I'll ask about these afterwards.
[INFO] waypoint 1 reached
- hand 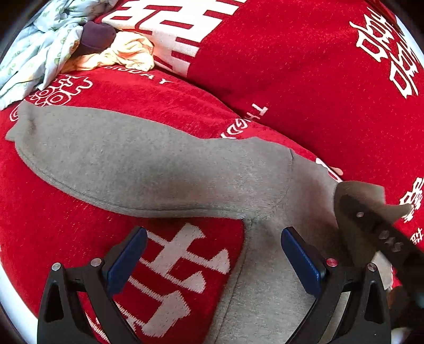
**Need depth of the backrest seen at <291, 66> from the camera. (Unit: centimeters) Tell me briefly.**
22.8 centimetres or so.

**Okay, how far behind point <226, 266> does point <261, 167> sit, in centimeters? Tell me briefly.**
7.7 centimetres behind.

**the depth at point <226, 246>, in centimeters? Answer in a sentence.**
It's roughly 13.9 centimetres from the lens.

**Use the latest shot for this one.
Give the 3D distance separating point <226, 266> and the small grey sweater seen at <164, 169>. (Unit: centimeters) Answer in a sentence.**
It's about 11.1 centimetres.

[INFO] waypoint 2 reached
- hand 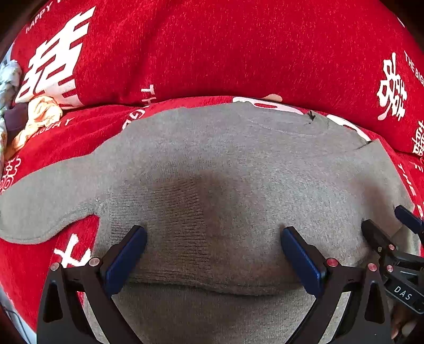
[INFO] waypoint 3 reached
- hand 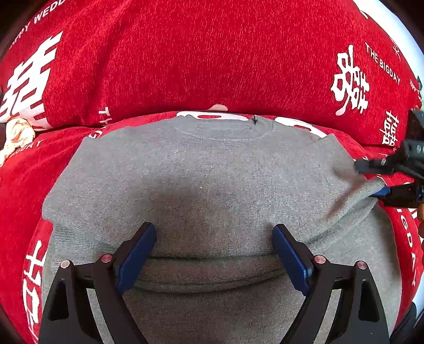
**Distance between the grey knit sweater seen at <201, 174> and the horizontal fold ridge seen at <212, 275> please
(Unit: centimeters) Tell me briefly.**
9.3 centimetres or so.

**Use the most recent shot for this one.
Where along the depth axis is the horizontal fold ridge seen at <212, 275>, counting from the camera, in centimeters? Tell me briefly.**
About 9.6 centimetres.

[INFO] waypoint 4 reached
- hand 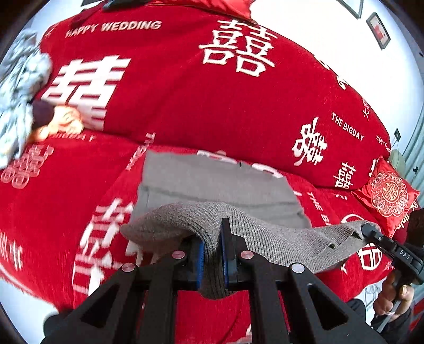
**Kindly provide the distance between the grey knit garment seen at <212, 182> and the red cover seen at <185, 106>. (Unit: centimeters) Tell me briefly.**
Just about 25.4 centimetres.

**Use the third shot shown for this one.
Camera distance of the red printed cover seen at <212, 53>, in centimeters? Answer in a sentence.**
I'd say 21.4 centimetres.

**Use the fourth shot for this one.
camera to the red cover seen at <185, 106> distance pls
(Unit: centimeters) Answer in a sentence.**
That's 46.0 centimetres.

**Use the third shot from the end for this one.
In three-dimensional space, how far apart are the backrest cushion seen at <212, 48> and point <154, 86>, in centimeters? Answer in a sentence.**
It's about 13.5 centimetres.

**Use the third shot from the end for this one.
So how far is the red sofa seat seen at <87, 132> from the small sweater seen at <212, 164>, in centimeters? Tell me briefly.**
Roughly 25.1 centimetres in a straight line.

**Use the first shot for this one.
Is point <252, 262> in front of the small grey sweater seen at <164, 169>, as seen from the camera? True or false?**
true

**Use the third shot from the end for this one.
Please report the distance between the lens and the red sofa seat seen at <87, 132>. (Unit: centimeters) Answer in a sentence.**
I'd say 22.5 centimetres.

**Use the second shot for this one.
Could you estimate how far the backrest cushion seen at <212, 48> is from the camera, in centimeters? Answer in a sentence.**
The backrest cushion seen at <212, 48> sits about 20.1 centimetres away.

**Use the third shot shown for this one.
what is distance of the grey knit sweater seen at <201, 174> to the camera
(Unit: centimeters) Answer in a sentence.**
The grey knit sweater seen at <201, 174> sits about 15.8 centimetres away.

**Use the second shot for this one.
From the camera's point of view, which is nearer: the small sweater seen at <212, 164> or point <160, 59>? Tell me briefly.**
the small sweater seen at <212, 164>

